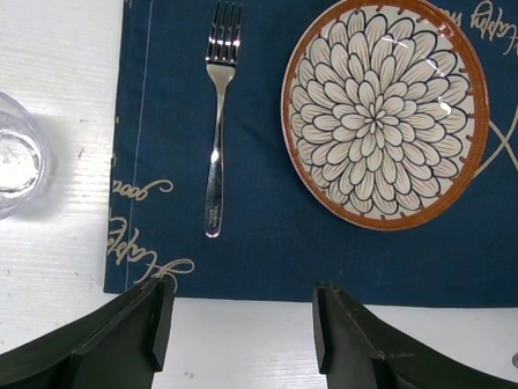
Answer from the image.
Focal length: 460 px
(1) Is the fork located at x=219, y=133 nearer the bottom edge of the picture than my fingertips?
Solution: No
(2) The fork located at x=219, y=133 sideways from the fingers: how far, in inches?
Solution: Left 1.2 in
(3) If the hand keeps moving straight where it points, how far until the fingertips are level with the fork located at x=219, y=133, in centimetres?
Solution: ~23.7 cm
